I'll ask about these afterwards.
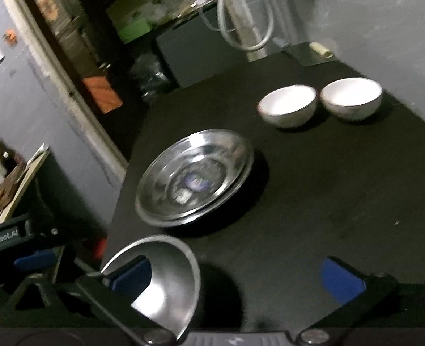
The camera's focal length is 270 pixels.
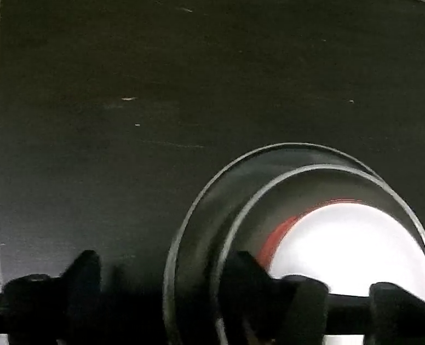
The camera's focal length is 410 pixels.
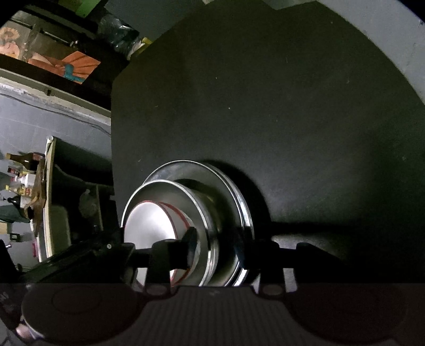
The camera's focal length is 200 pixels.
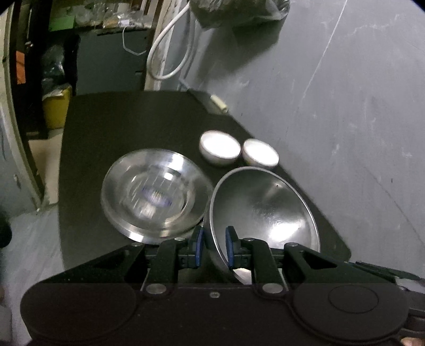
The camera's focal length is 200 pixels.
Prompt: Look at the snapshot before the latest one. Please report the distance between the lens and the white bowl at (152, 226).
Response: Roughly 0.150 meters.

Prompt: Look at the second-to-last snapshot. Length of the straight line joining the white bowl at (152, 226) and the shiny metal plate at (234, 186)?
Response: Approximately 0.077 meters.

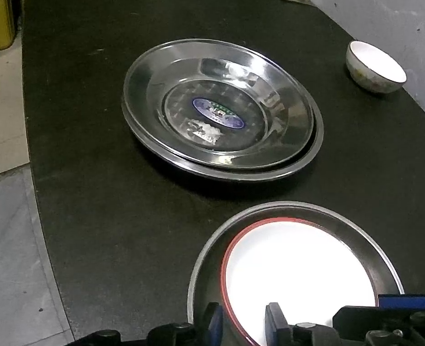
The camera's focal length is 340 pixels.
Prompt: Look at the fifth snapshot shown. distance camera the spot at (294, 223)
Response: It's roughly 0.192 meters from the lens.

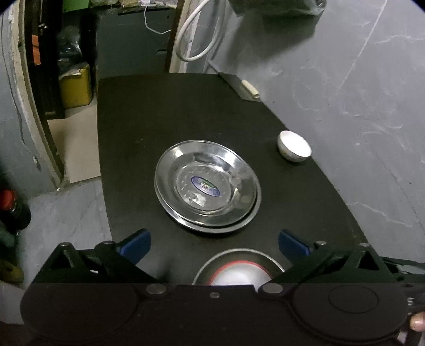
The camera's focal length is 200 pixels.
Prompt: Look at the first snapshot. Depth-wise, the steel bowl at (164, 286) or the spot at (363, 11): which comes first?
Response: The steel bowl at (164, 286).

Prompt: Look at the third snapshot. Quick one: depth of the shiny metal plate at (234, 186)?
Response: Somewhere near 0.170 meters.

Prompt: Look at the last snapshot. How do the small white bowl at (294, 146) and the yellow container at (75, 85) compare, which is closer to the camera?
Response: It's the small white bowl.

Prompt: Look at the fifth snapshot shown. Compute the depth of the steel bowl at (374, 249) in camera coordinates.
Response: Its depth is about 0.193 meters.

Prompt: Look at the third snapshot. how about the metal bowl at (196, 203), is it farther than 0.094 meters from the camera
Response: Yes.

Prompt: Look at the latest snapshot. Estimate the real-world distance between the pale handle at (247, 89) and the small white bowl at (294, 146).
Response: Roughly 0.293 meters.

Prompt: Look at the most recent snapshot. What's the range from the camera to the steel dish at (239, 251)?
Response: About 0.222 meters.

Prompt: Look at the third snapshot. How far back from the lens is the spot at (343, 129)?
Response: It's about 0.161 meters away.

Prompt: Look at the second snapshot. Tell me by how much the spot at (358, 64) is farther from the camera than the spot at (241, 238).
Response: The gap is 0.157 meters.

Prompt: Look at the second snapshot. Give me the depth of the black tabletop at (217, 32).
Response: It's roughly 0.298 meters from the lens.

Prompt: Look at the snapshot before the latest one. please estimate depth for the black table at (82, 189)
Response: 0.231 meters from the camera.

